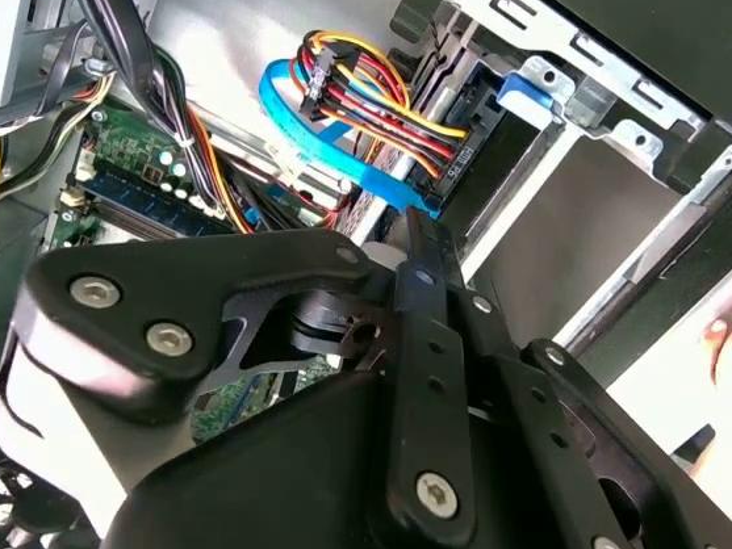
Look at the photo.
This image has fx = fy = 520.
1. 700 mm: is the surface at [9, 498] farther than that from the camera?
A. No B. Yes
A
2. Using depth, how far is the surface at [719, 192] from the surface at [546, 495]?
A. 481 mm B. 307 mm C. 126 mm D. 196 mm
C
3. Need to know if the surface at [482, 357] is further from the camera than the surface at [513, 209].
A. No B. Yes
A
